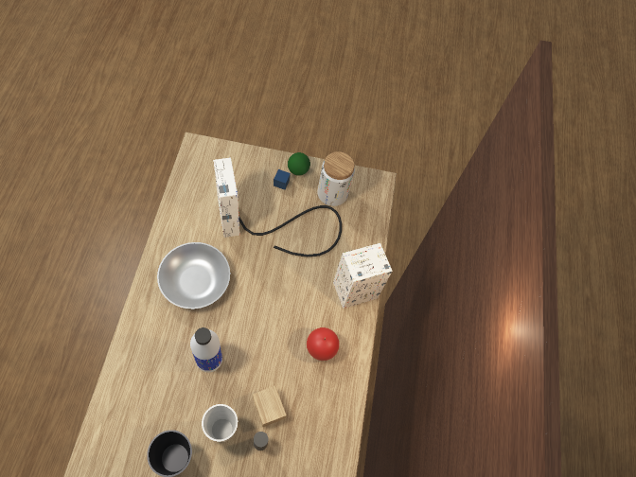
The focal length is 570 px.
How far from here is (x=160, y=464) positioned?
3.500 ft

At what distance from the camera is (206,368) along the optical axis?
1.146 metres

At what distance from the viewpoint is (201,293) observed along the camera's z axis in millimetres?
1247

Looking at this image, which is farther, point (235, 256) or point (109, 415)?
point (235, 256)

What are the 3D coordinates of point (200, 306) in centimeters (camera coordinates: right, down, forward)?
(-25.3, 14.6, 120.7)

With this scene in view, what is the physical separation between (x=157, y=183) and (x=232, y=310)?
1.317 metres

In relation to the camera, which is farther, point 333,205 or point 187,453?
point 333,205

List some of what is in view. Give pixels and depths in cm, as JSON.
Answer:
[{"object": "jar", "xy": [336, 178], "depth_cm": 127.9}, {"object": "block", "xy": [269, 406], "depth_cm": 112.2}, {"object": "box", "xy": [227, 197], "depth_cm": 116.4}, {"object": "bottle", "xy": [206, 349], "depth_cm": 105.9}]

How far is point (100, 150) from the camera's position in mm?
2440

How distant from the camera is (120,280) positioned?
2179 mm

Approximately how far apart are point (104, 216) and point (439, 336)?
1550mm

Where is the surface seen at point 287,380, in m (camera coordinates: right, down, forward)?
(-0.064, 0.298, 1.184)

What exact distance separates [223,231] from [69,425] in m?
1.119

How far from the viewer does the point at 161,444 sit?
1.064 m

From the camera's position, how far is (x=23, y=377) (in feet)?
6.487

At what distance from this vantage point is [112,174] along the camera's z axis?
2391 millimetres

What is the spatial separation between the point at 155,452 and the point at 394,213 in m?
1.610

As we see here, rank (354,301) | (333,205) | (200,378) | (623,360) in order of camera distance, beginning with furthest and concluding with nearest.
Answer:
(623,360)
(333,205)
(354,301)
(200,378)
